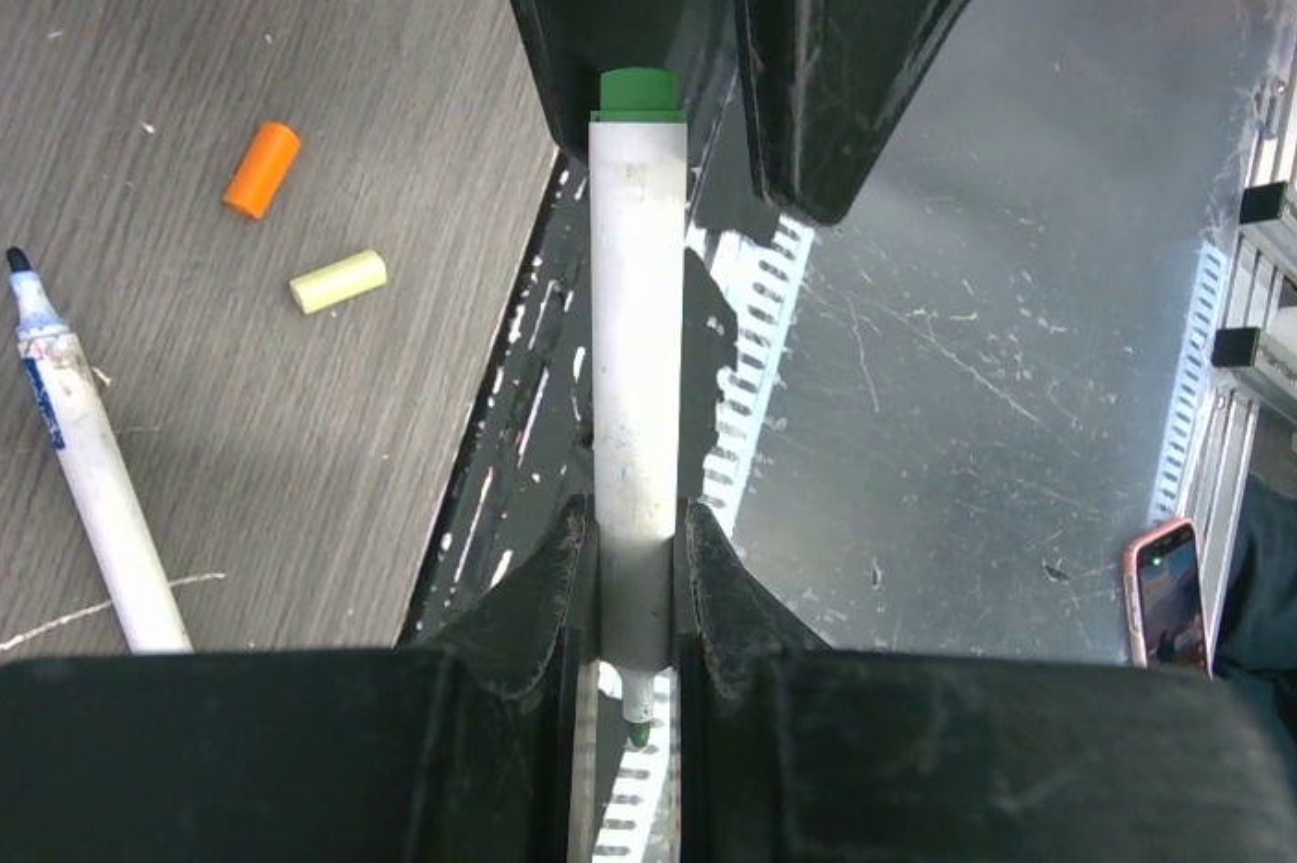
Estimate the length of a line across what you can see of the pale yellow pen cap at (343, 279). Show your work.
Real size: about 3.1 cm
Edge pixels: (294, 300), (383, 263)
Size in the image = sqrt((383 - 294)^2 + (300 - 263)^2) = 96 px
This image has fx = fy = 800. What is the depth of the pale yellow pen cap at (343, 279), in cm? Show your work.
Depth = focal length * real size / size in the image = 800 * 3.1 / 96 = 25.8 cm
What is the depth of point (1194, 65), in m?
0.550
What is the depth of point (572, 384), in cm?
32.1
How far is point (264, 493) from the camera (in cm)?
26.6
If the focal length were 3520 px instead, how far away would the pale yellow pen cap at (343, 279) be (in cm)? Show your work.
Depth = focal length * real size / size in the image = 3520 * 3.1 / 96 = 113.7 cm
